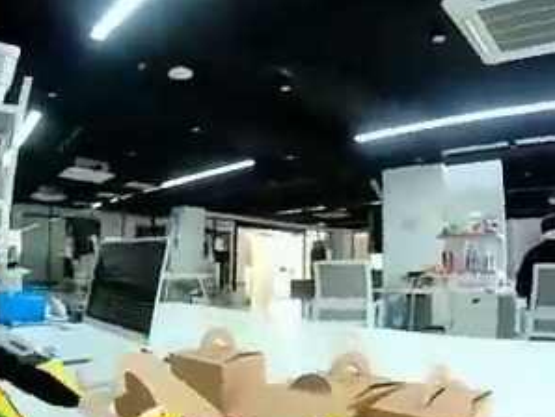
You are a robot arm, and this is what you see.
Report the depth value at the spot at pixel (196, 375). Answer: ~46.6 cm
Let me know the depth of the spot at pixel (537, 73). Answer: ~274.2 cm
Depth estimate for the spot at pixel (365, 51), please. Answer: ~295.3 cm
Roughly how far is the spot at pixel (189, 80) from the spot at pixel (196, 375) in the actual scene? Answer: ~344.6 cm
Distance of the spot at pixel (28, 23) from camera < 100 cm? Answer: no
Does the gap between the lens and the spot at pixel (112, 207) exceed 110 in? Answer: yes
